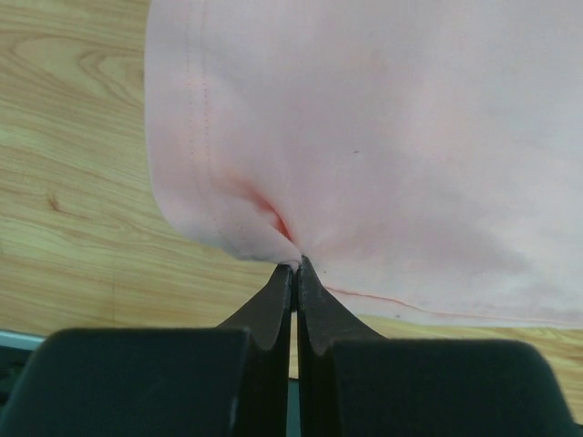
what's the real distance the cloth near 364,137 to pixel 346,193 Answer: 1.3 in.
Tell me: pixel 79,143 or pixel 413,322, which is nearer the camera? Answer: Pixel 79,143.
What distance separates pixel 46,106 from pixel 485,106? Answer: 9.4 in.
